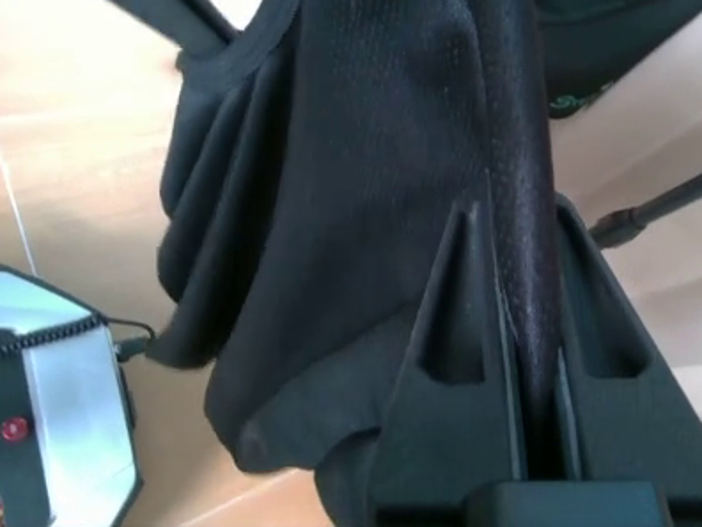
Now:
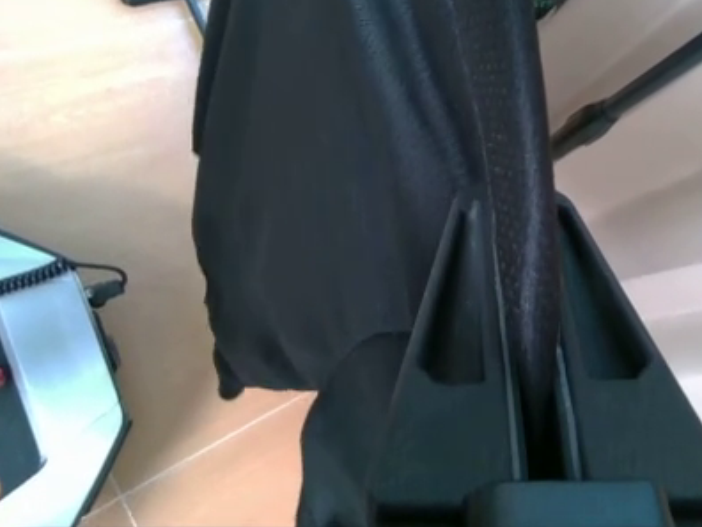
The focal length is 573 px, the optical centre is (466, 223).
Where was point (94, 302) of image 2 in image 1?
[121, 357]
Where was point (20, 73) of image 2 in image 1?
[77, 130]
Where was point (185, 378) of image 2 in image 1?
[196, 438]
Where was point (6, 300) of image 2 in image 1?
[39, 351]
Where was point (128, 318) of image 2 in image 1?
[151, 378]
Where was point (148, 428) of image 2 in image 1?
[156, 489]
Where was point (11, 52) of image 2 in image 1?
[71, 110]
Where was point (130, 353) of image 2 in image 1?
[149, 413]
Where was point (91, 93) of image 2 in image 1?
[139, 152]
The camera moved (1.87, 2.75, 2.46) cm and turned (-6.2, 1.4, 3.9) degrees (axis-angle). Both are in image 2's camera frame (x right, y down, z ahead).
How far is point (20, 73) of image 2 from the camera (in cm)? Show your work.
Same point in image 1: (77, 130)
Lens distortion: too large to triangulate
Depth ≈ 98.4 cm
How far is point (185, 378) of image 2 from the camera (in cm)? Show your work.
Same point in image 1: (196, 438)
Lens distortion: small
Without the rotation = (196, 438) rotated by (6.2, -1.4, -3.9) degrees = (202, 389)
Shift in x = 202 - 185 = 17 px
Pixels from centre = 202 - 466 = -264 px
Depth = (focal length · move right - pixels from centre · move ahead) / shift = (573 · 1.87 - (-264) · 2.46) / 17 = (1071.51 - (-649.44)) / 17 = 1720.95 / 17 = 101.2 cm
